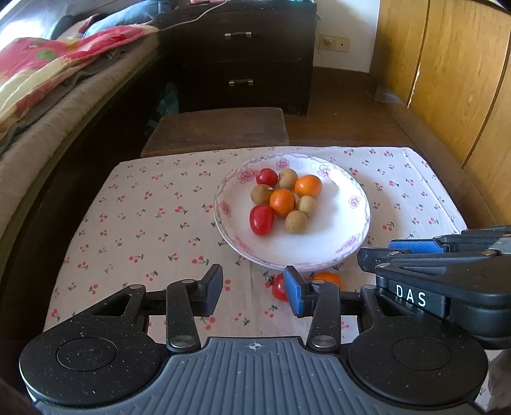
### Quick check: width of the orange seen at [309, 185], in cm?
3.6 centimetres

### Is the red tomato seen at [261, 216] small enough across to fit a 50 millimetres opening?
yes

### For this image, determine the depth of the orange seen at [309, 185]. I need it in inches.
11.5 inches

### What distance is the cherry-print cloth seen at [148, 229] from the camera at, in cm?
29.4 centimetres

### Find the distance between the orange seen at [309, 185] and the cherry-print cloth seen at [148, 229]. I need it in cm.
21.7 centimetres

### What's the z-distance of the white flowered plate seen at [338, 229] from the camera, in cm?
27.7 centimetres

